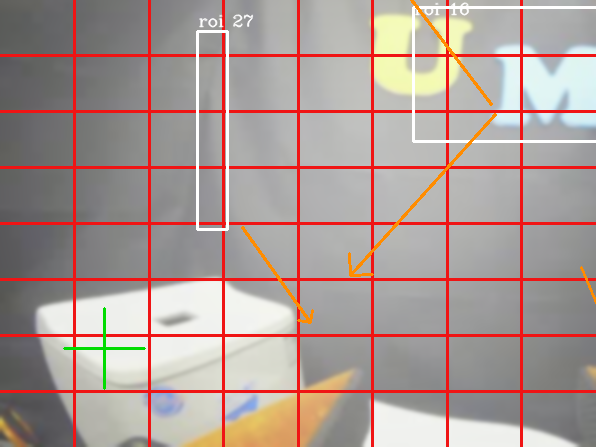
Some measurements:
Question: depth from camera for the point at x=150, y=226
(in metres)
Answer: 1.24

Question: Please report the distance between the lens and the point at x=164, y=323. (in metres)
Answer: 0.57

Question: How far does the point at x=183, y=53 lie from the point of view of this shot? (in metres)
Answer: 1.30

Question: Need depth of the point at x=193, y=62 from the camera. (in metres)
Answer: 1.34

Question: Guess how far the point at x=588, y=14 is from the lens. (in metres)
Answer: 1.08

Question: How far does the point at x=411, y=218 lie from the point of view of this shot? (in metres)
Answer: 1.22

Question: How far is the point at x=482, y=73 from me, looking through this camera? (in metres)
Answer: 1.20

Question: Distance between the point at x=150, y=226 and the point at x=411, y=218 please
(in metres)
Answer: 0.76

